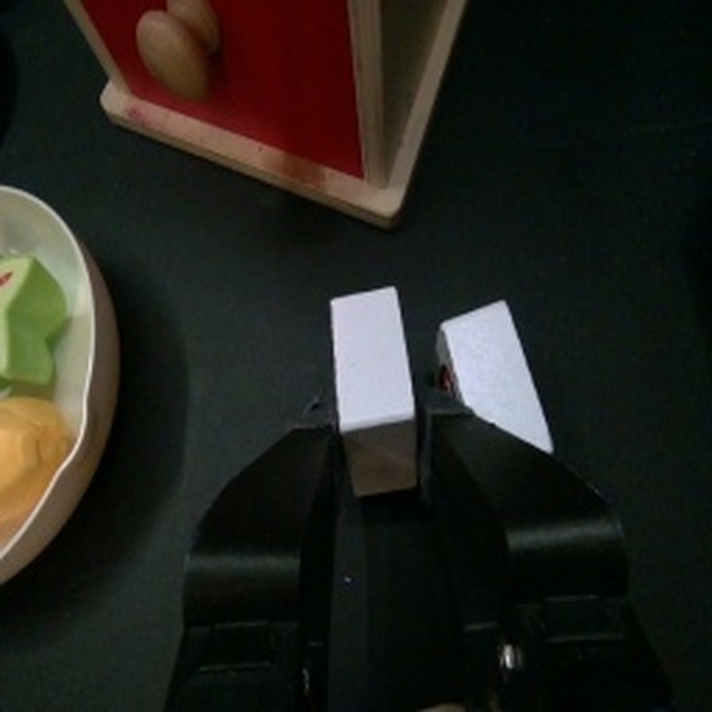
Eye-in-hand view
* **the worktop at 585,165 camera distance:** 187 millimeters
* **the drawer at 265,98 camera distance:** 176 millimeters
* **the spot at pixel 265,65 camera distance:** 162 millimeters
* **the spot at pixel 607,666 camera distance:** 64 millimeters
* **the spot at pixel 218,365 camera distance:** 184 millimeters
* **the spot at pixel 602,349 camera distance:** 167 millimeters
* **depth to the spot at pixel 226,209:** 203 millimeters
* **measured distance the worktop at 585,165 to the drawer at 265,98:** 137 millimeters
